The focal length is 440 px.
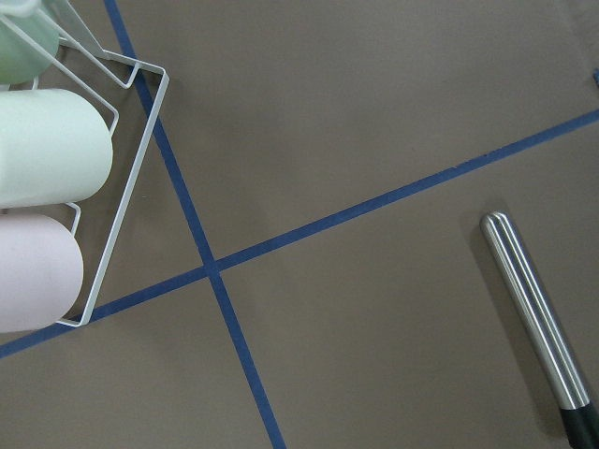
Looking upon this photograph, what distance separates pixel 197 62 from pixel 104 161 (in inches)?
6.02

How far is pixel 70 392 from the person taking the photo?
354 millimetres

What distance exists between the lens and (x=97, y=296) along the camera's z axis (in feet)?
1.191

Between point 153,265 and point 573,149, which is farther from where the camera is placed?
point 573,149

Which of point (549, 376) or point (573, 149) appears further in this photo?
point (573, 149)

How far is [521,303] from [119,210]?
1.146 ft

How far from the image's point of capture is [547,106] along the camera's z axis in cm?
40.5

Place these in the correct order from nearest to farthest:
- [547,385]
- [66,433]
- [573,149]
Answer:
[66,433]
[547,385]
[573,149]

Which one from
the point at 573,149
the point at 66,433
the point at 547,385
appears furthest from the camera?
the point at 573,149

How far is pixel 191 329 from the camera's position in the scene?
0.365 metres

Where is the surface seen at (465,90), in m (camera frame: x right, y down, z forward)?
(0.153, -0.127, 0.402)

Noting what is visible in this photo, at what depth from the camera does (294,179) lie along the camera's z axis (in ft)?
1.259

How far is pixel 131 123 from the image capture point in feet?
1.241

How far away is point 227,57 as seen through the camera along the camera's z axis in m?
0.392

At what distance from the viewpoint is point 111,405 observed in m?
0.354

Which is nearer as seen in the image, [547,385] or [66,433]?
[66,433]

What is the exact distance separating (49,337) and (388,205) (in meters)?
0.307

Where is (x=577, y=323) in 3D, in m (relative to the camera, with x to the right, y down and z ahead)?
(0.247, 0.085, 0.385)

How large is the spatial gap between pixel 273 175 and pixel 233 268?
3.49 inches

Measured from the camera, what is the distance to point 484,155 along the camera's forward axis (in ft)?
1.302

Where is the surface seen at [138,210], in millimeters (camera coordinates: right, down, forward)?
(-138, -14, 372)

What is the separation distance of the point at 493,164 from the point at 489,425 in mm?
229

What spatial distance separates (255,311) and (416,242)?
0.153 metres
